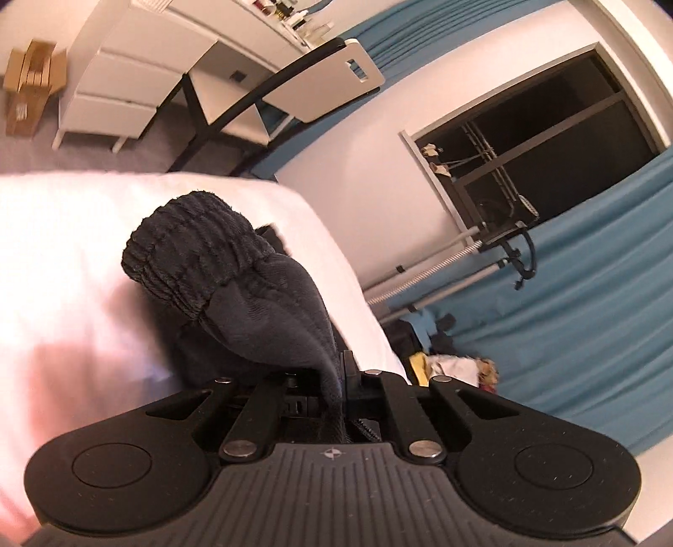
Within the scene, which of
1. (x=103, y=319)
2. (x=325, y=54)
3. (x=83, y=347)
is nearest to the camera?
(x=83, y=347)

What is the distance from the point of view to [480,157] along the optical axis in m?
1.44

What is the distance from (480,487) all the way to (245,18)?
110.7cm

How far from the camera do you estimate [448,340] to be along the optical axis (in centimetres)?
140.8

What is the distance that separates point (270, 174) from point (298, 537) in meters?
1.91

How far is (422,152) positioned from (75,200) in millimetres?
1599

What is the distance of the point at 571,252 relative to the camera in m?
1.15

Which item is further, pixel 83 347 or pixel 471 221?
pixel 471 221

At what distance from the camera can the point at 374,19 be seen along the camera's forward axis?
1254 millimetres

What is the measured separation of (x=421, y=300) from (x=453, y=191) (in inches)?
26.23

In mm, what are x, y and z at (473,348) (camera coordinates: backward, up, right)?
(-1464, -339, 725)

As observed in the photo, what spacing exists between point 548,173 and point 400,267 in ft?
3.14

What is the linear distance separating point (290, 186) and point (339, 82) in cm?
96.0

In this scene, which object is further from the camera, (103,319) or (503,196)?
(503,196)

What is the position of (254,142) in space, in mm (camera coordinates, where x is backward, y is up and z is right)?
(-1080, 522, -286)

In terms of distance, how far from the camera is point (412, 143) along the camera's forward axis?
1462 mm

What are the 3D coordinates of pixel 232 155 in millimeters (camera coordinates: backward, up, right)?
(-1572, 694, -538)

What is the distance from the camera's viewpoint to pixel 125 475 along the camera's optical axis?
0.04 metres

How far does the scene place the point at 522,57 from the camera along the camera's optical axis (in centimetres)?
110.4

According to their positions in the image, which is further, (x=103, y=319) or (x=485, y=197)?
(x=485, y=197)

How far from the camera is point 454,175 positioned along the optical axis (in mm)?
1524

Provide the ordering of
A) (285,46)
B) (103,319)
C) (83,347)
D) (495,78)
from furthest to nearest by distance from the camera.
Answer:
(495,78) → (285,46) → (103,319) → (83,347)

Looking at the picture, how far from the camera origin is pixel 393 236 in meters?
1.58
